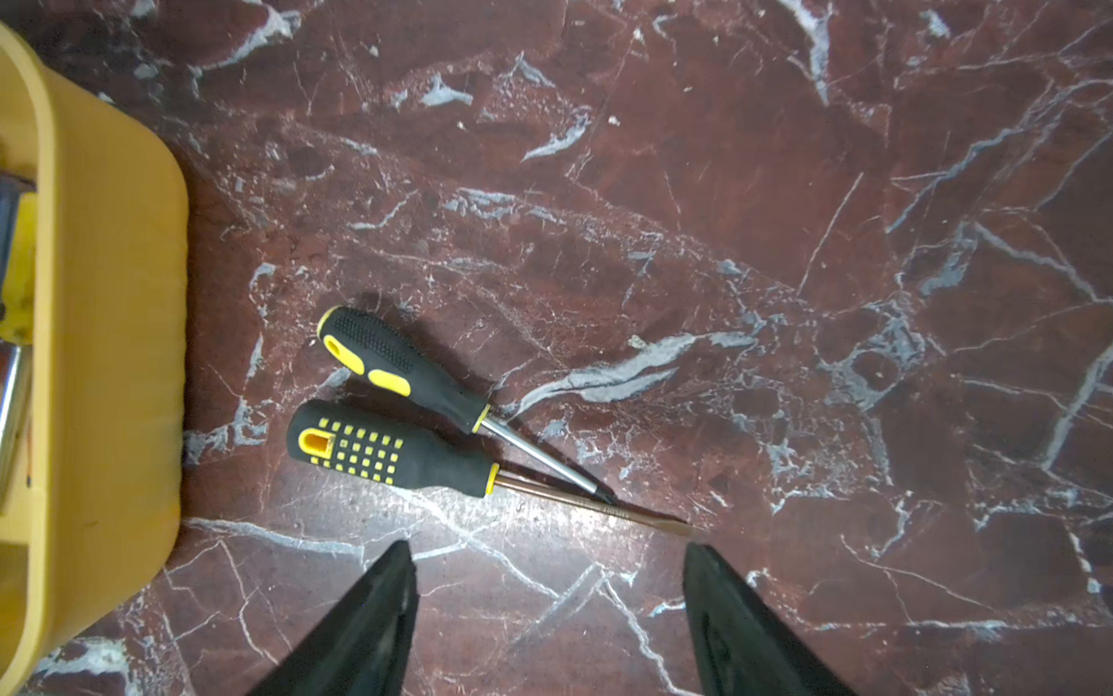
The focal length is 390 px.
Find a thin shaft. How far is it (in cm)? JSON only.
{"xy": [670, 525], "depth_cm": 18.9}
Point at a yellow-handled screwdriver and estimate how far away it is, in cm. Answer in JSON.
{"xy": [373, 448], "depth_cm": 17.1}
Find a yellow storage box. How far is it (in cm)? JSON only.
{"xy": [90, 508], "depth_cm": 15.0}
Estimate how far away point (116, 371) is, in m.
0.159
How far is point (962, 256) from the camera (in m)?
0.183
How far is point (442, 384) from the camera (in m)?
0.179
